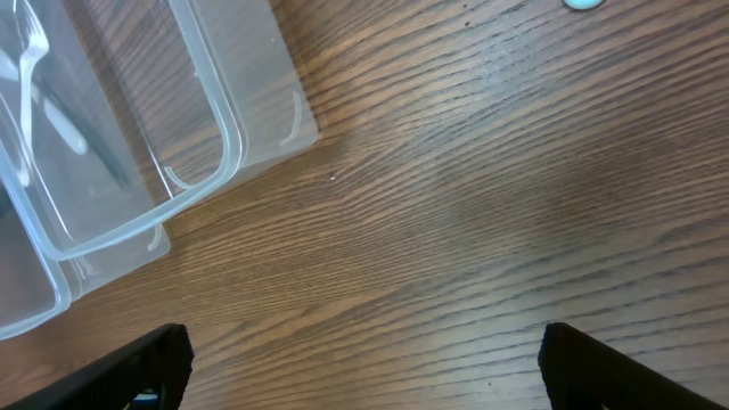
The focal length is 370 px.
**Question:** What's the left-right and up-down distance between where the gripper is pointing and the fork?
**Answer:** 31.2 centimeters left and 5.9 centimeters up should do it.

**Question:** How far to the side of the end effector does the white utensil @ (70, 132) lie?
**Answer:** 28.7 centimeters left, more or less.

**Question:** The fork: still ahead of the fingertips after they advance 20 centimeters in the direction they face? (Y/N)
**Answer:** Y

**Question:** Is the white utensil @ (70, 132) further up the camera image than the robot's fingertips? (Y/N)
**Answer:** Y.

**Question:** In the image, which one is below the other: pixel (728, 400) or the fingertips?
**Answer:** Pixel (728, 400) appears below the fingertips in the image.

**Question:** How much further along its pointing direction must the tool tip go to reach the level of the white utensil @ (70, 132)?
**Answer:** Close to 28.1 centimeters.

